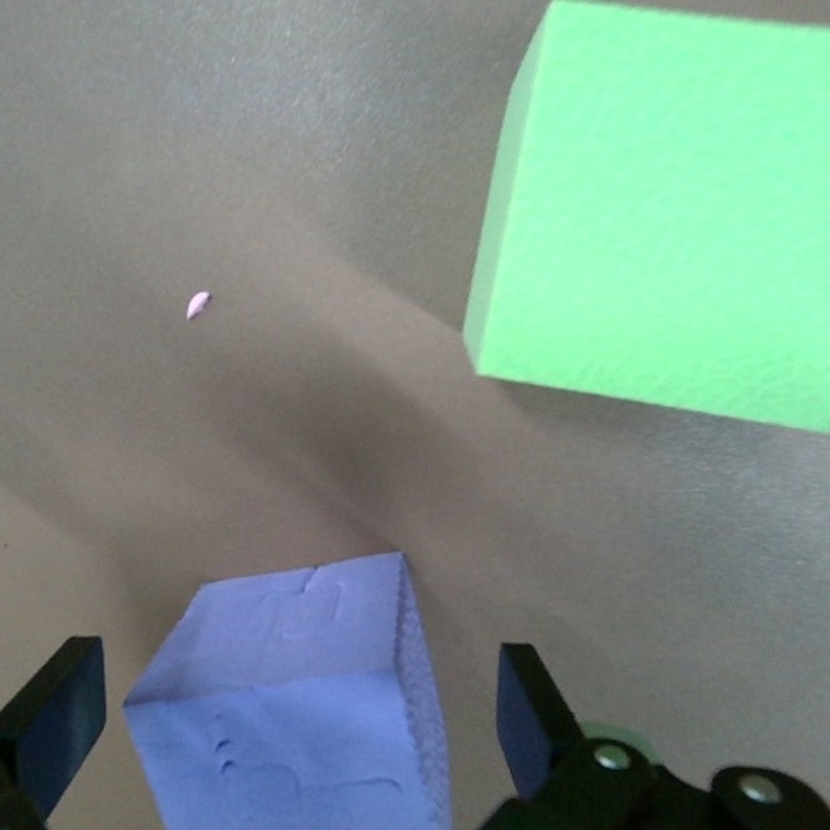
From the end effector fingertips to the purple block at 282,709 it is 2.3 cm.
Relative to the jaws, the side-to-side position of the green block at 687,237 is 6.8 cm to the right.
